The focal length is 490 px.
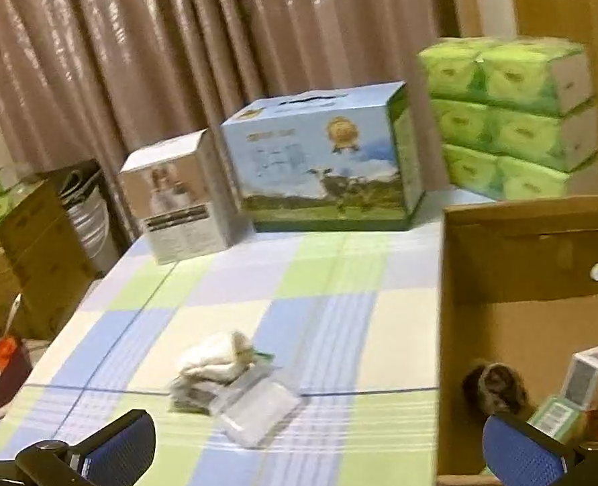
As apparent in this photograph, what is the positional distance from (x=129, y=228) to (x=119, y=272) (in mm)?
1108

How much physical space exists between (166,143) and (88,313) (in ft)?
1.04

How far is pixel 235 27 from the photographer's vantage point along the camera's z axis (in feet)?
5.09

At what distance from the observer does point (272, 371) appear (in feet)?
1.84

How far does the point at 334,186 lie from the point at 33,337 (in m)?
1.08

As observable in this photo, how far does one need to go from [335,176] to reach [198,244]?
263mm

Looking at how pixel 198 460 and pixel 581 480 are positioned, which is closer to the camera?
pixel 581 480

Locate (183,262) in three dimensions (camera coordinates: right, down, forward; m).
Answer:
(-0.201, 0.031, 0.865)

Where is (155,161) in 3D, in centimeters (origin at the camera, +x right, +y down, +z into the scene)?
(-23.0, -13.4, 78.4)

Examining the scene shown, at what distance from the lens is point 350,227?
80.0cm

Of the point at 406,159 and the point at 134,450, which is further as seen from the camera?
the point at 406,159

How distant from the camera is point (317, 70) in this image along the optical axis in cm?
159.6

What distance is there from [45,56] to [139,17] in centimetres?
46.1

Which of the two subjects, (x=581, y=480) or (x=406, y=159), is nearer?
(x=581, y=480)

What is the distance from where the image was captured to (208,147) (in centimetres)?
83.0

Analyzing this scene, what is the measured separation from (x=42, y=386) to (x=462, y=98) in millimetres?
763

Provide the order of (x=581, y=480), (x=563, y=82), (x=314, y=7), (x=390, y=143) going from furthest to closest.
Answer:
(x=314, y=7), (x=390, y=143), (x=563, y=82), (x=581, y=480)

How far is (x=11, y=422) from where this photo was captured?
591 millimetres

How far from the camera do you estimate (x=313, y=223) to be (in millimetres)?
826

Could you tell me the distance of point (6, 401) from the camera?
1.09 metres

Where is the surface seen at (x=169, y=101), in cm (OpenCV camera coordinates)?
(-47.3, -52.5, 175.9)

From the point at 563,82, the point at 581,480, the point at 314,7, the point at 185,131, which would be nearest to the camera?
the point at 581,480

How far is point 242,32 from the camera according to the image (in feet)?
5.14
